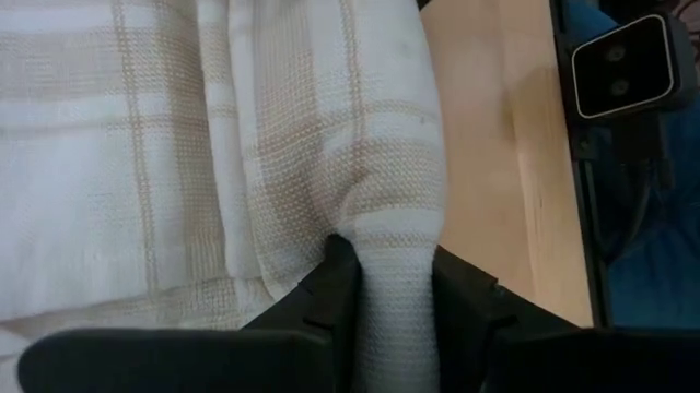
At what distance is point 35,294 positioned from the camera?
10.0 centimetres

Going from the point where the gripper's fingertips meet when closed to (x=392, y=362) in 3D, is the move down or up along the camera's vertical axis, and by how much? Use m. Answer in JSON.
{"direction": "down", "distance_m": 0.020}

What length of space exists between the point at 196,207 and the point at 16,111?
0.057 metres

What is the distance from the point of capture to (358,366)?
0.088m

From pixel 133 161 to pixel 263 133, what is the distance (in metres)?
0.043

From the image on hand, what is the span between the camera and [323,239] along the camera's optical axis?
0.348ft

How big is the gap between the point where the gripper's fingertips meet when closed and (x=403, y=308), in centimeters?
2.5

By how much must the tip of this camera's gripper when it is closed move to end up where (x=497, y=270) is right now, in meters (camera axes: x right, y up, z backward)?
(0.062, -0.016, -0.067)

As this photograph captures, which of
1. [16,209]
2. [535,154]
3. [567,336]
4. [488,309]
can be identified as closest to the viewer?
[567,336]

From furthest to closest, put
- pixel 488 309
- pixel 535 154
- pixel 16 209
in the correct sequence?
pixel 535 154
pixel 16 209
pixel 488 309

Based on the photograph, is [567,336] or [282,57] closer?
[567,336]

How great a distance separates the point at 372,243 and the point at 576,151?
184mm

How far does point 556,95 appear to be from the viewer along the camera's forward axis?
0.216m

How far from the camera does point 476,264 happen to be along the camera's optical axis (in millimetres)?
172

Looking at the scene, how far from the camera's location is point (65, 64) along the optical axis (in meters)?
0.110

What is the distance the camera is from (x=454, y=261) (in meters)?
0.087

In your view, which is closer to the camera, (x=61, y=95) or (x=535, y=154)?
(x=61, y=95)

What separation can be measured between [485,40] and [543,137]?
6.5cm

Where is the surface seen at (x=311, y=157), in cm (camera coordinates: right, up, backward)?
(-1.2, 1.2, -10.3)

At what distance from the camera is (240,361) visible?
0.036m

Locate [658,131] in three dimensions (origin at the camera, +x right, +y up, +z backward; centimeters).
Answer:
(16.4, 3.7, -18.8)

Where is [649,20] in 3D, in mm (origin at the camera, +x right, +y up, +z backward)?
(149, 91, -177)

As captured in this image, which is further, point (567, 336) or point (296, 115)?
point (296, 115)

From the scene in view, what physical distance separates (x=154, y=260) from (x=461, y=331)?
95 mm

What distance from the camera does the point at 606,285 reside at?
211mm

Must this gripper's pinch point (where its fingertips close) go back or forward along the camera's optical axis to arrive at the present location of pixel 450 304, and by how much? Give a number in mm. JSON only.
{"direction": "back", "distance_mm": 32}
